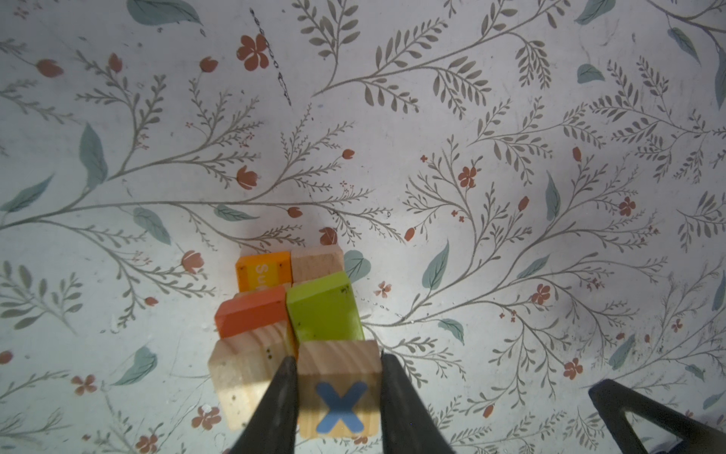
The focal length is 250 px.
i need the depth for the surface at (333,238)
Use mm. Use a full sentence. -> Seen from the camera, the surface at (333,238) lies at a depth of 156 mm.
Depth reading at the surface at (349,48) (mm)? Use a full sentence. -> The camera depth at the surface at (349,48) is 141 mm.
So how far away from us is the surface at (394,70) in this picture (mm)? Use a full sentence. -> The surface at (394,70) lies at roughly 147 mm from the camera.
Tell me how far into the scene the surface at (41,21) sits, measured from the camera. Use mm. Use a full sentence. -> The distance from the camera to the surface at (41,21) is 116 mm.
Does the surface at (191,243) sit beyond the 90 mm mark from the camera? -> Yes
